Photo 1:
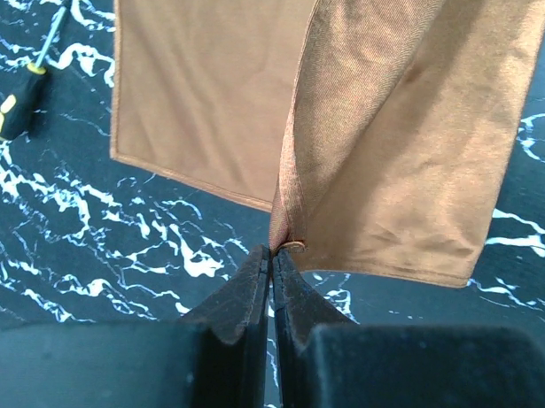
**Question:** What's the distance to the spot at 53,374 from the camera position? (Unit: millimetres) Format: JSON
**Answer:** {"estimate_mm": 31}

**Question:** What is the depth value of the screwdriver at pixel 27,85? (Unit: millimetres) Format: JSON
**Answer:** {"estimate_mm": 352}

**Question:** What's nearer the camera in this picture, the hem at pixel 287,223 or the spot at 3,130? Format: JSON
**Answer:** {"estimate": "hem at pixel 287,223"}

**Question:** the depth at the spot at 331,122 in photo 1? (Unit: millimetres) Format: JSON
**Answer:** {"estimate_mm": 170}

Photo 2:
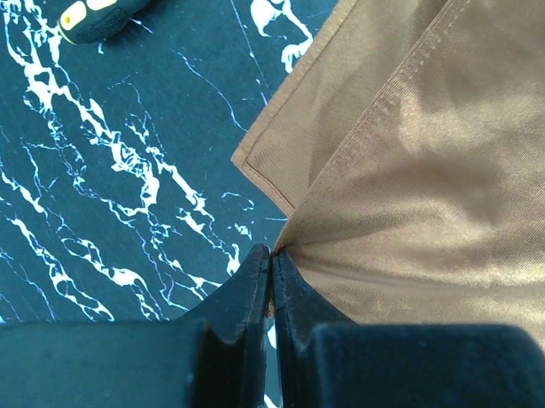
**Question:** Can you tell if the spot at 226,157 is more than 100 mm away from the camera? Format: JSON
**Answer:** {"estimate": true}

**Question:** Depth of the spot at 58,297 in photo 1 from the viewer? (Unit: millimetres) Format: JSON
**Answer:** {"estimate_mm": 423}

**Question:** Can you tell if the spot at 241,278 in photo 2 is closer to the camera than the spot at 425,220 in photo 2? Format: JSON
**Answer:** {"estimate": true}

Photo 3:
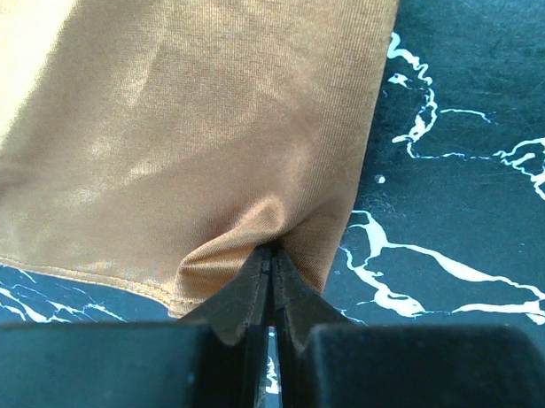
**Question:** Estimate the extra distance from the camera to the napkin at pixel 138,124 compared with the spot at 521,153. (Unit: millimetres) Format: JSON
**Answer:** {"estimate_mm": 22}

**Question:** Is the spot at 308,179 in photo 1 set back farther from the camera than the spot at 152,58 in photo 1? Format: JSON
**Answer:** {"estimate": false}

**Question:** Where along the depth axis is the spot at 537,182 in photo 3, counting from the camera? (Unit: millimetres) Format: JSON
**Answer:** {"estimate_mm": 110}

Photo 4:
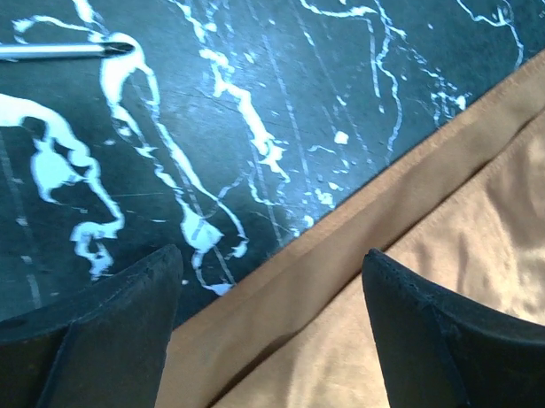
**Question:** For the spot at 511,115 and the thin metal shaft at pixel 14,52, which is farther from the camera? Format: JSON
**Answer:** {"estimate": "spot at 511,115"}

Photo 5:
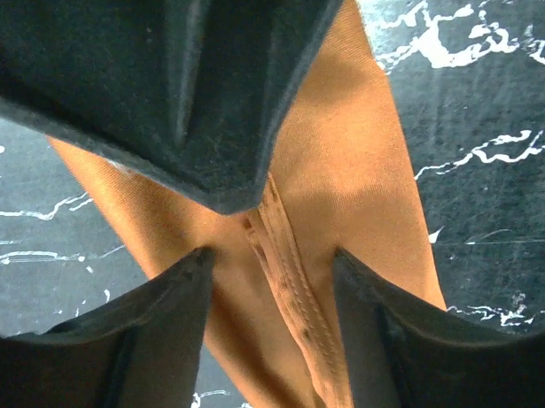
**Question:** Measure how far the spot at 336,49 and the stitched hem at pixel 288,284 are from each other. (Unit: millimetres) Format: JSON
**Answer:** {"estimate_mm": 87}

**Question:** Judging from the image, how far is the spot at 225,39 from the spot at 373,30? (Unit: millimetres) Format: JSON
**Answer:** {"estimate_mm": 75}

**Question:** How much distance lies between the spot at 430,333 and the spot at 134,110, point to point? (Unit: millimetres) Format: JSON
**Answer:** {"estimate_mm": 68}

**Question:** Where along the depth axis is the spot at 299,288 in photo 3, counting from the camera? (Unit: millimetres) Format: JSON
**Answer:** {"estimate_mm": 100}

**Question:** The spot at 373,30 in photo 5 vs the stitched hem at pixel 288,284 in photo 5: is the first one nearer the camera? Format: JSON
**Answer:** {"estimate": true}

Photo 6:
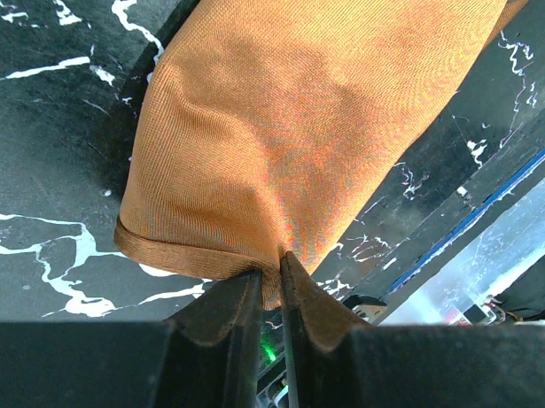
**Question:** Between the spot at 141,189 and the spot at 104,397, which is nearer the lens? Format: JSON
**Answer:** {"estimate": "spot at 104,397"}

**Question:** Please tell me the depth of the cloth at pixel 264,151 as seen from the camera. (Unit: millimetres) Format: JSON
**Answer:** {"estimate_mm": 121}

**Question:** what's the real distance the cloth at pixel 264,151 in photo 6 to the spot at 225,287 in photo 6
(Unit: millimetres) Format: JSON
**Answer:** {"estimate_mm": 44}

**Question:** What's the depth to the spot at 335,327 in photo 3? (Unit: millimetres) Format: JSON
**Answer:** {"estimate_mm": 33}

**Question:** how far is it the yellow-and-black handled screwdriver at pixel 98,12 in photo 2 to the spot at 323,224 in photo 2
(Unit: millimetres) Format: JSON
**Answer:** {"estimate_mm": 176}

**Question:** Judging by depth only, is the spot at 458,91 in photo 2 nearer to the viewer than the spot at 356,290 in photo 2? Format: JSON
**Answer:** {"estimate": true}

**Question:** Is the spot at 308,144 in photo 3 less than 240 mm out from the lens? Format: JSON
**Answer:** {"estimate": true}

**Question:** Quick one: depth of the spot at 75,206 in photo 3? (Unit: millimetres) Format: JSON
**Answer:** {"estimate_mm": 157}

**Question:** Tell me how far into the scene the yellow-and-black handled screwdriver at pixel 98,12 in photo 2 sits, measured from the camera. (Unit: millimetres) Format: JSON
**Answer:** {"estimate_mm": 219}

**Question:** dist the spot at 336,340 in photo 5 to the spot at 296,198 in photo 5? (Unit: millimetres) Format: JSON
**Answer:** {"estimate_mm": 67}

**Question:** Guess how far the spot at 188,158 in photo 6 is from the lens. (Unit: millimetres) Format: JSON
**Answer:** {"estimate_mm": 109}

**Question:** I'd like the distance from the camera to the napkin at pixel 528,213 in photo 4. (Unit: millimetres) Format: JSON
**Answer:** {"estimate_mm": 235}

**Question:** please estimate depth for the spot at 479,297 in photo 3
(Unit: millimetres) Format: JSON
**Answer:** {"estimate_mm": 140}

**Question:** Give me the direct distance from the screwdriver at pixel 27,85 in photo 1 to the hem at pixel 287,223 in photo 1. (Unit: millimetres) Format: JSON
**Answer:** {"estimate_mm": 325}

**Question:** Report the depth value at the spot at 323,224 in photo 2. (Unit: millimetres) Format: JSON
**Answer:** {"estimate_mm": 205}

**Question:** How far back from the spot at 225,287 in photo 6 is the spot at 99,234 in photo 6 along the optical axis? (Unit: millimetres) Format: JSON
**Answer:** {"estimate_mm": 26}

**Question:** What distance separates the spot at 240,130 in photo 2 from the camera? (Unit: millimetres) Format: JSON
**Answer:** {"estimate_mm": 227}

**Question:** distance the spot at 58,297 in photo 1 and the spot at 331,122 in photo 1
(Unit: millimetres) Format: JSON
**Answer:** {"estimate_mm": 392}

